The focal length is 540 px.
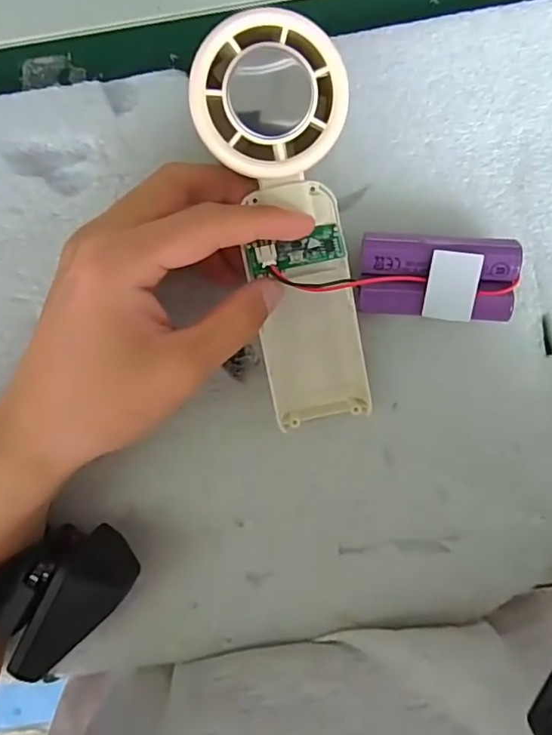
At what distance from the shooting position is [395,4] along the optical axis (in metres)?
0.228

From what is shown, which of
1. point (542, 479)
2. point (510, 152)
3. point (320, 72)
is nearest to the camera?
point (320, 72)

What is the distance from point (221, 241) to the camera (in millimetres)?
191

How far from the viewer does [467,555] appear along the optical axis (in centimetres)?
26.7

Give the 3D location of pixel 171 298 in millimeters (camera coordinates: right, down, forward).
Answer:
(-48, -33, 248)

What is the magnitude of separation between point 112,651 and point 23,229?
21.2 cm

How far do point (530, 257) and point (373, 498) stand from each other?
0.439 ft

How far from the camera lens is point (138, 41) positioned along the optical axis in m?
0.237

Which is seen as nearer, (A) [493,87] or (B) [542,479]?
(A) [493,87]

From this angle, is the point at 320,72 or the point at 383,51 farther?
the point at 383,51

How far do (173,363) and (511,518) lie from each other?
181 millimetres

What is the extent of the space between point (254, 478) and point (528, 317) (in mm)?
149

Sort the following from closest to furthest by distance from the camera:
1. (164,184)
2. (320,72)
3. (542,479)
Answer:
(320,72), (164,184), (542,479)

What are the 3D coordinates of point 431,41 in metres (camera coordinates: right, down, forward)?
(0.069, -0.144, 0.221)

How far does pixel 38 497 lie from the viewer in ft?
0.684

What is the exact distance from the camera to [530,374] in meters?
0.251

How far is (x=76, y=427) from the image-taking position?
0.197 meters

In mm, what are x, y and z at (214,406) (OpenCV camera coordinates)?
(-29, 17, 259)

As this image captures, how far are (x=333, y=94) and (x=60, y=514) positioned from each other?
22.3 centimetres

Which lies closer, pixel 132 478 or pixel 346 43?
pixel 346 43

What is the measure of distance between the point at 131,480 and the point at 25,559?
0.053 m

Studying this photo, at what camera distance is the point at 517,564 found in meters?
0.269

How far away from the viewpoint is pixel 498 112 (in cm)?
22.6
